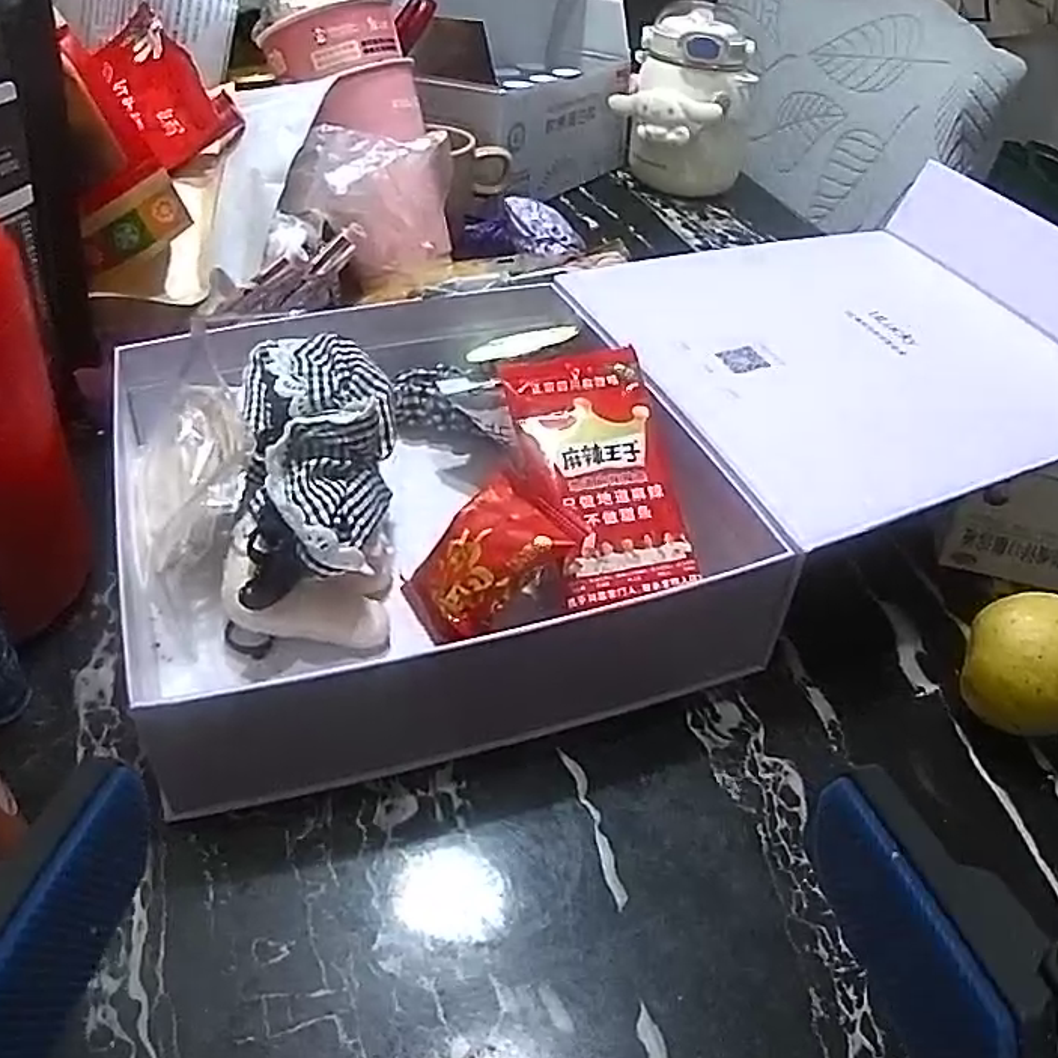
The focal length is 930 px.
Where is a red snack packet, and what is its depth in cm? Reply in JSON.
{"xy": [590, 441], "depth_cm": 35.4}
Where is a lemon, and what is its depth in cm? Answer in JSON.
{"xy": [1042, 665], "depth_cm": 28.0}
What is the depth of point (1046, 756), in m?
0.301
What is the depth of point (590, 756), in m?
0.308
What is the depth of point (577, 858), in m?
0.277
